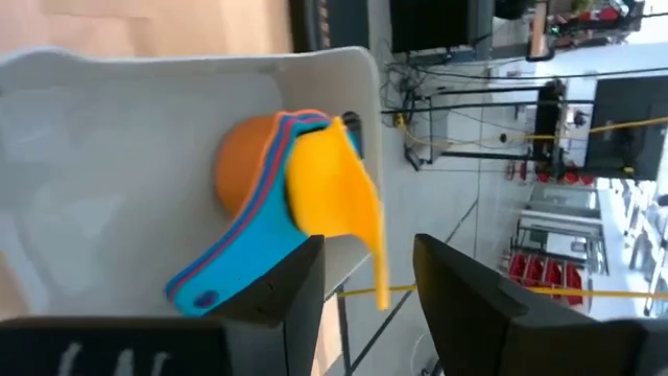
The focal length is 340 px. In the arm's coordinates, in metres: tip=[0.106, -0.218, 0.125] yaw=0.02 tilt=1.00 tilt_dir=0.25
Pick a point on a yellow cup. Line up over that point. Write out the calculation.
Yellow cup: pixel (329, 182)
Going straight down, the gripper lands at: (148, 199)
Offset right in the picture ~ 0.053 m
Offset up in the picture ~ 0.010 m
Picture right, in the arm's axes = (cos(yaw), sin(yaw)) = (cos(0.02), sin(0.02)) = (1.000, 0.020)
Picture up, in the arm's axes = (-sin(yaw), cos(yaw)) = (-0.020, 1.000)
Move = offset right * picture right + offset up * picture up = 0.053 * (1.000, 0.020) + 0.010 * (-0.020, 1.000) = (0.053, 0.011) m
New position = tip + move = (0.106, -0.218) + (0.053, 0.011) = (0.159, -0.207) m
Distance to move = sqrt(0.053**2 + 0.011**2) = 0.054 m
Lined up before moving (within 0.02 m)? 0.054 >= 0.02, so no
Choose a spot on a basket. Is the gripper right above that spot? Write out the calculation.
Basket: pixel (126, 116)
Going straight down, the gripper lands at: (148, 199)
Offset right in the picture ~ -0.007 m
Offset up in the picture ~ 0.044 m
Picture right, in the arm's axes = (cos(yaw), sin(yaw)) = (cos(0.02), sin(0.02)) = (1.000, 0.020)
Picture up, in the arm's axes = (-sin(yaw), cos(yaw)) = (-0.020, 1.000)
Move = offset right * picture right + offset up * picture up = -0.007 * (1.000, 0.020) + 0.044 * (-0.020, 1.000) = (-0.008, 0.044) m
New position = tip + move = (0.106, -0.218) + (-0.008, 0.044) = (0.098, -0.174) m
Distance to move = sqrt((-0.008)**2 + 0.044**2) = 0.045 m
Lined up (within 0.02 m)? 0.045 >= 0.02, so no
